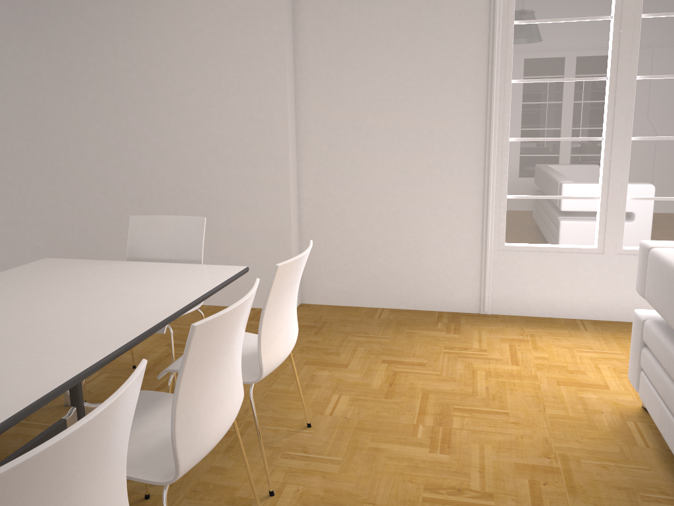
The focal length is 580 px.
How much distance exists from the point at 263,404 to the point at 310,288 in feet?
5.69

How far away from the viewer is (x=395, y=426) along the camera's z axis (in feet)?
9.20

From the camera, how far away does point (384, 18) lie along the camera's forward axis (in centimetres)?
417

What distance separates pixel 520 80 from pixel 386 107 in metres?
0.96

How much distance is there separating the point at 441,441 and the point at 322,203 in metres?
2.31

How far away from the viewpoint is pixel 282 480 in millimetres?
2394

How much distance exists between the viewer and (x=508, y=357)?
3.60 metres

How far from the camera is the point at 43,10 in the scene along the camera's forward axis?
15.0 feet

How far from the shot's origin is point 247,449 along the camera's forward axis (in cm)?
263

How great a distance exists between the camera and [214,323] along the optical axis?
5.21 ft

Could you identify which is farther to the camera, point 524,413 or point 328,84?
point 328,84

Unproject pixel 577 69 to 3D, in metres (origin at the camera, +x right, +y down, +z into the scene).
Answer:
(1.65, -1.17, 4.00)

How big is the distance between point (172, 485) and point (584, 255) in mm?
3165

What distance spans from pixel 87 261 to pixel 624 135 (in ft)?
11.5

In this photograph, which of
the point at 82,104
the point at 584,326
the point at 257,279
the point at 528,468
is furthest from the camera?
the point at 82,104

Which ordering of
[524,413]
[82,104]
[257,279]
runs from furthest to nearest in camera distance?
[82,104] > [524,413] > [257,279]

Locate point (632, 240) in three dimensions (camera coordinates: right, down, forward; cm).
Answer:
(209, 0, 413)

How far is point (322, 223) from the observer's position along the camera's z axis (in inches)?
180

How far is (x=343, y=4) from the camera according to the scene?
4.22 m

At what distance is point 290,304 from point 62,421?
44.2 inches

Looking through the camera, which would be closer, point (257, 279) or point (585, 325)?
point (257, 279)

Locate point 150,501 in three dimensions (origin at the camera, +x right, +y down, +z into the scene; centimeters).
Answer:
(-73, 101, 227)

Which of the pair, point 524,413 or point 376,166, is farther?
point 376,166
